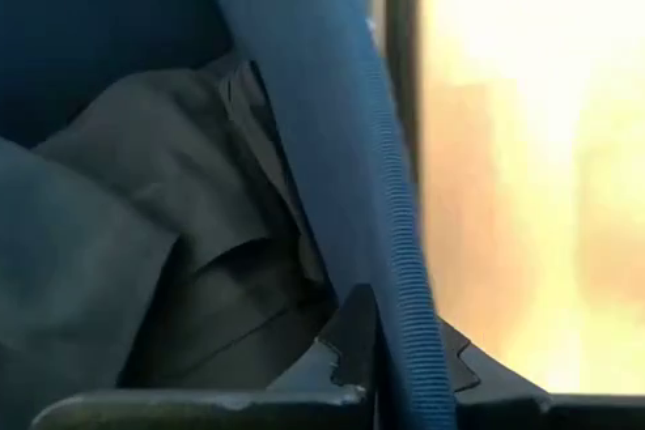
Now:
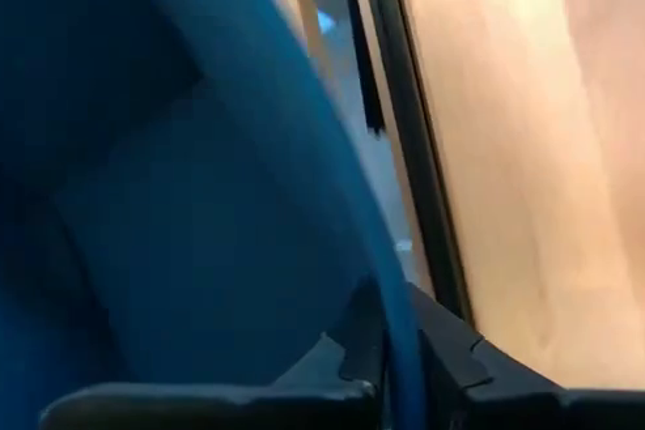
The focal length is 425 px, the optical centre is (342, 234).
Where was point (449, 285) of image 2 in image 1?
hidden
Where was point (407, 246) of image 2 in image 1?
hidden
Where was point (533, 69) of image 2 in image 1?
[531, 178]
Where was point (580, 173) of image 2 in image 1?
[555, 297]
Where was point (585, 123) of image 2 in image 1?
[571, 249]
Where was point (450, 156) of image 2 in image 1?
[433, 240]
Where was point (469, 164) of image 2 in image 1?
[449, 254]
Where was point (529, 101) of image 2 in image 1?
[521, 209]
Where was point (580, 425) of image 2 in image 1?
on the gripper
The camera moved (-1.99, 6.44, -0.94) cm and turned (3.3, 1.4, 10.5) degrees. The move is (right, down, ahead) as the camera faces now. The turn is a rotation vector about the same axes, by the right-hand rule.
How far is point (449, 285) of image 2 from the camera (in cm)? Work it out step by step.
Match in image 1: hidden, so can't triangulate
Depth by eye ≈ 29.5 cm
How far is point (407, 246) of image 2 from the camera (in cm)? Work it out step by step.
Match in image 1: hidden, so can't triangulate
Depth by eye ≈ 31.0 cm
